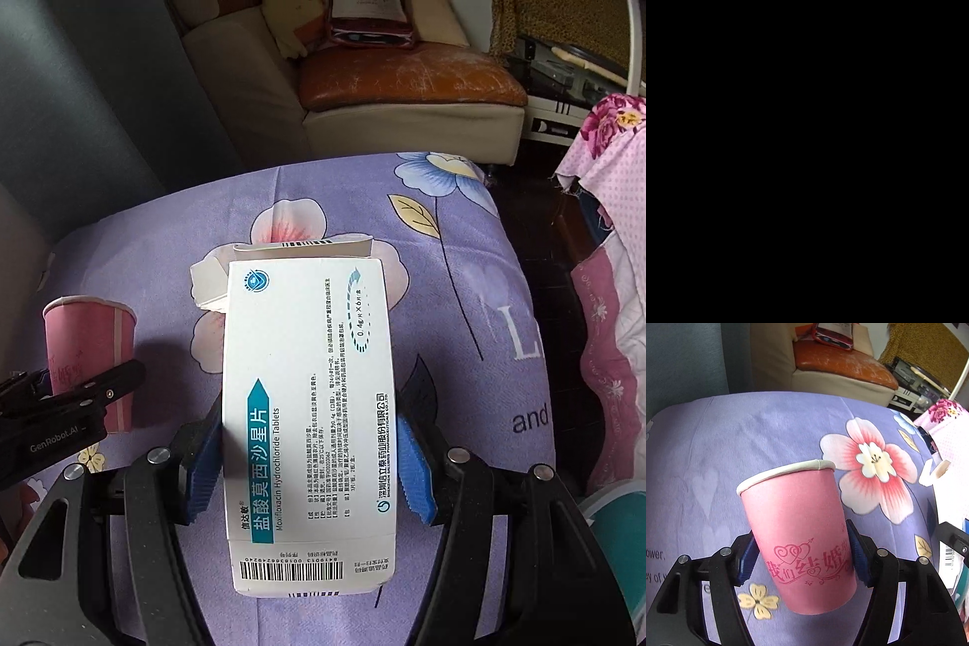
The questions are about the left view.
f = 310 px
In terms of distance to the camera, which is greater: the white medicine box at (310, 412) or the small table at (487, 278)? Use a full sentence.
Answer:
Between the white medicine box at (310, 412) and the small table at (487, 278), the more distant from the lens is the small table.
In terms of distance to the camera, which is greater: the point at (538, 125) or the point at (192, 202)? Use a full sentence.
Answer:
Between the point at (538, 125) and the point at (192, 202), the more distant from the lens is the point at (538, 125).
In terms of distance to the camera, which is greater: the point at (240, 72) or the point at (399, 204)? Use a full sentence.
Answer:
Between the point at (240, 72) and the point at (399, 204), the more distant from the lens is the point at (240, 72).
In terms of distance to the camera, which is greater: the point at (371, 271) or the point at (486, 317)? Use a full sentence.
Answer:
Between the point at (371, 271) and the point at (486, 317), the more distant from the lens is the point at (486, 317).
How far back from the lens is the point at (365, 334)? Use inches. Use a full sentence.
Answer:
The depth of the point at (365, 334) is 4.2 inches.
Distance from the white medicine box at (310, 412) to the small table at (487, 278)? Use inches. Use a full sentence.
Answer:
The white medicine box at (310, 412) lies at a distance from the small table at (487, 278) of about 6.3 inches.
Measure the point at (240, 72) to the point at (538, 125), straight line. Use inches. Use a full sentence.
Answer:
A string stretched from the point at (240, 72) to the point at (538, 125) would measure 40.5 inches.
